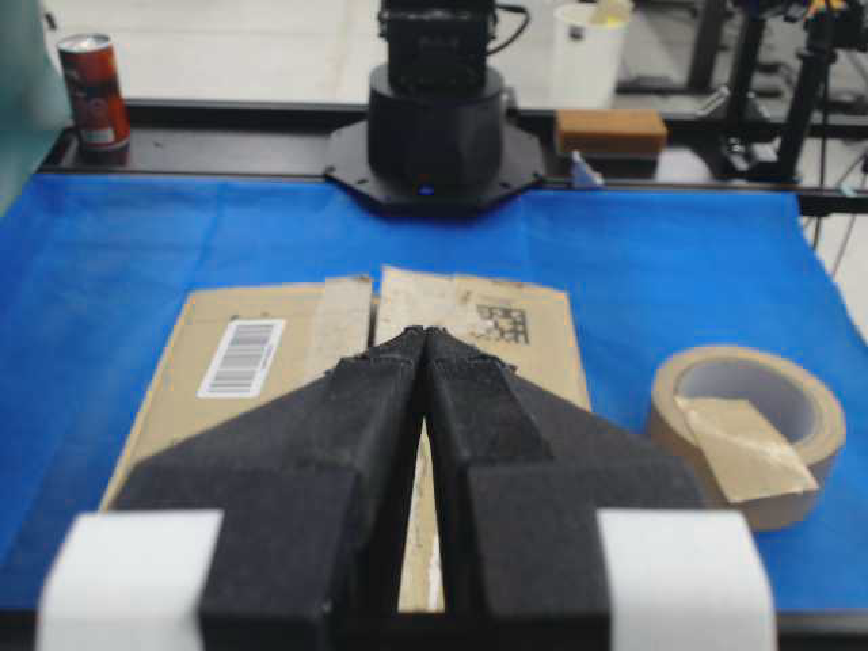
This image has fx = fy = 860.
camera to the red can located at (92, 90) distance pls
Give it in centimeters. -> 89.3 centimeters
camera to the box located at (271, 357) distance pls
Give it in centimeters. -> 40.7 centimeters
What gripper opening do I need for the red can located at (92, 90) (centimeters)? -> 4.9 centimeters
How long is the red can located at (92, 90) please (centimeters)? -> 12.0 centimeters
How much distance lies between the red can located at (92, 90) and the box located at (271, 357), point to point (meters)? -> 0.612 meters
